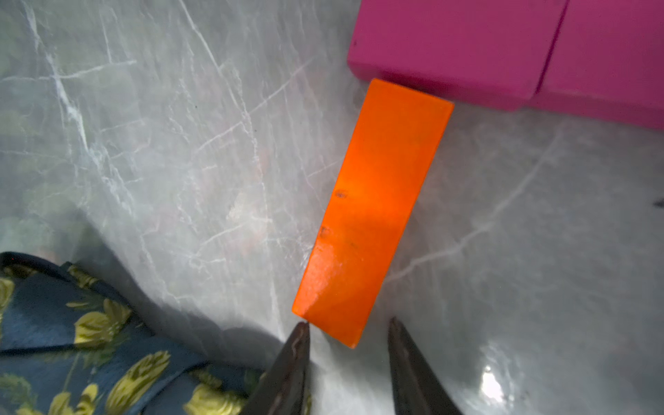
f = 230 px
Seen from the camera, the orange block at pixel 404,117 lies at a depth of 7.7 cm.
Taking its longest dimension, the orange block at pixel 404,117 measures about 8.5 cm.
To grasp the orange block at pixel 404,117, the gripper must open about 2.7 cm.
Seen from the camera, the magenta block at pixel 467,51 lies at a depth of 7.0 cm.
